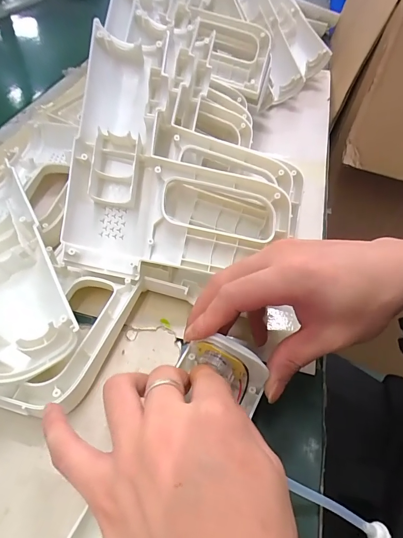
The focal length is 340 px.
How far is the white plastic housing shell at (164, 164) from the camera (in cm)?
28.8
